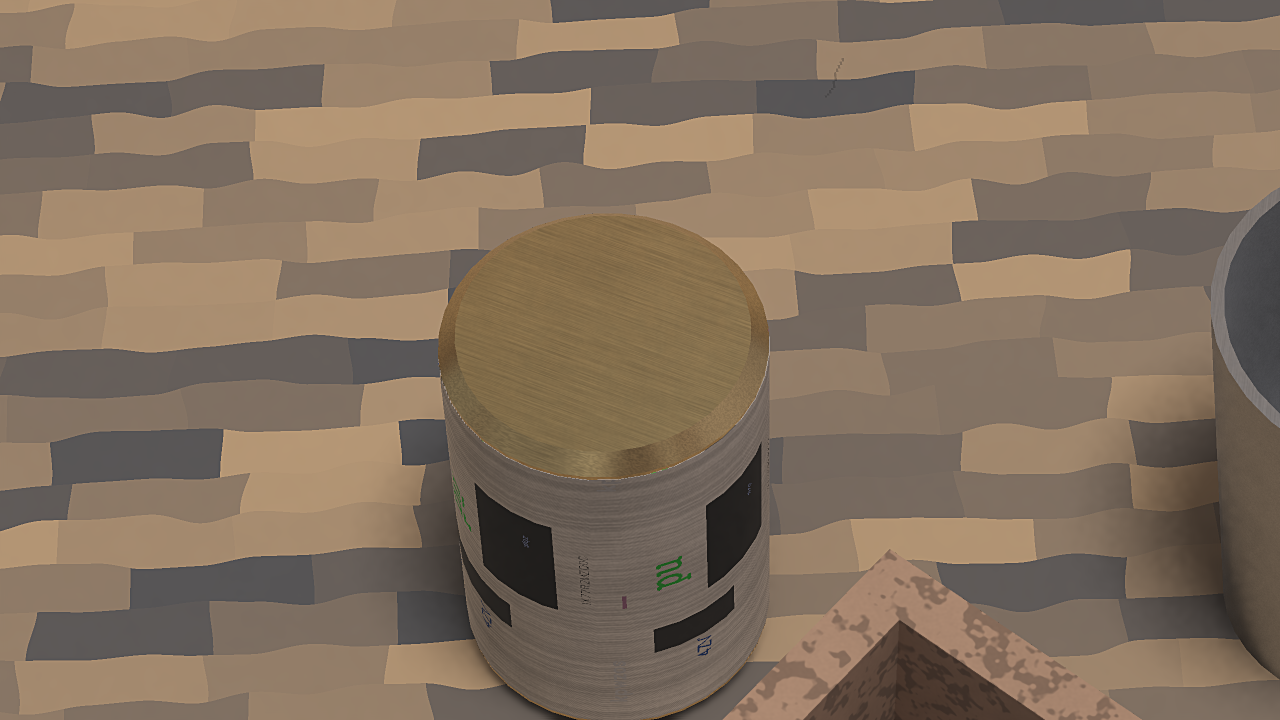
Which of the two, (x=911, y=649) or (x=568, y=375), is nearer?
(x=911, y=649)

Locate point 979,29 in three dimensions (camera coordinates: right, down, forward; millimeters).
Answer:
(93, -91, 1027)

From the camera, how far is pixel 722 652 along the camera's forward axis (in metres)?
0.89

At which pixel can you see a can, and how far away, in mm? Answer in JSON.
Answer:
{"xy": [610, 463], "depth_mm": 810}

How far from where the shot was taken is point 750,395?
821 millimetres

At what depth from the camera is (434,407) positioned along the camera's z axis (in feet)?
3.13

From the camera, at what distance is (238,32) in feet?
3.39

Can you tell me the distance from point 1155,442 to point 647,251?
0.17 m

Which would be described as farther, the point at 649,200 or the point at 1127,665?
the point at 649,200

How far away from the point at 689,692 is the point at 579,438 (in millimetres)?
102

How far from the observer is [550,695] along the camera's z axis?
2.913 ft

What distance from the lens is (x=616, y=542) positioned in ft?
2.72

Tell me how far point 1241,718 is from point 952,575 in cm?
7.9

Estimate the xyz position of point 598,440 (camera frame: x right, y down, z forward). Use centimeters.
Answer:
(-0.9, 1.7, 81.1)

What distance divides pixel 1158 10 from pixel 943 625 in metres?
0.41

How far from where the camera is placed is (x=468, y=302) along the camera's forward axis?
835mm

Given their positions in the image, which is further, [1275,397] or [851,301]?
[851,301]

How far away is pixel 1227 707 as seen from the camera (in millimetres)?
894
